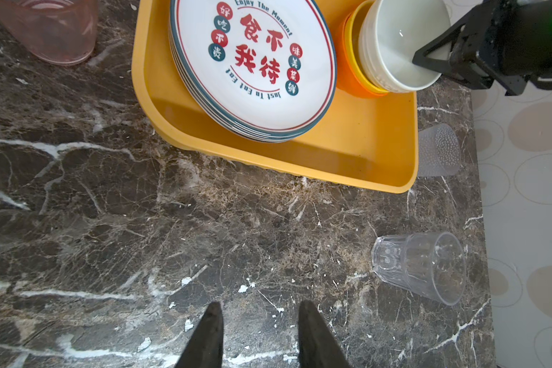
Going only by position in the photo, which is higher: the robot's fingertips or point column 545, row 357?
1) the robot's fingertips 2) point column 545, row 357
1
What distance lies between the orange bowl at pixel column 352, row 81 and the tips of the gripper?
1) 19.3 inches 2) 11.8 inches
2
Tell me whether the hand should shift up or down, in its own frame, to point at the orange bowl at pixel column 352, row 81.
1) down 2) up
2
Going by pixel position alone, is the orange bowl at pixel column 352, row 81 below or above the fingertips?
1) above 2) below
1
